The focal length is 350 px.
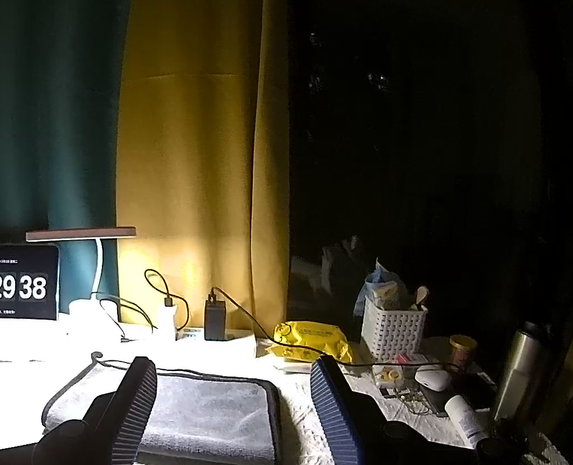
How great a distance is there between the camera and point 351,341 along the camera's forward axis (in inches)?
27.38

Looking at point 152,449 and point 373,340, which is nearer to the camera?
point 152,449

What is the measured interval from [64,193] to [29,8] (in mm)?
449

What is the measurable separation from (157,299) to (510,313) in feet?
2.71

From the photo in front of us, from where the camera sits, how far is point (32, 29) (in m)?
0.48

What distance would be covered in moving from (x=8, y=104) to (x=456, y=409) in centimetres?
98.1

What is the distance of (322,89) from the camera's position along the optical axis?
62.0 centimetres

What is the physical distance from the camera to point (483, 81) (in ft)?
2.21

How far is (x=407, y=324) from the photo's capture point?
22.46 inches

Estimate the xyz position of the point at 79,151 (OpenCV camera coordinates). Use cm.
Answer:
(-37.8, -16.3, 55.0)

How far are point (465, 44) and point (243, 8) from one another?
1.714 feet

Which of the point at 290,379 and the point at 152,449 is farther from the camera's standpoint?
the point at 290,379

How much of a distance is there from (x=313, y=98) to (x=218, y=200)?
0.26 m

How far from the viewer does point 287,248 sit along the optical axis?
634 millimetres

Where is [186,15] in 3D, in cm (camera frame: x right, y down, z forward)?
(-15.8, -39.0, 50.5)

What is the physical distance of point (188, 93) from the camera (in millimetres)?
535

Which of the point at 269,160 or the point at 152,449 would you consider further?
the point at 269,160

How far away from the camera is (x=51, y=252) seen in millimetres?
573

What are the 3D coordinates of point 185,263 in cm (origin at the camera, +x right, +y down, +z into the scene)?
(-18.8, 5.6, 62.0)

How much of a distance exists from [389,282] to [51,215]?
0.66m

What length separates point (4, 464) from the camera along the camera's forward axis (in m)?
0.05
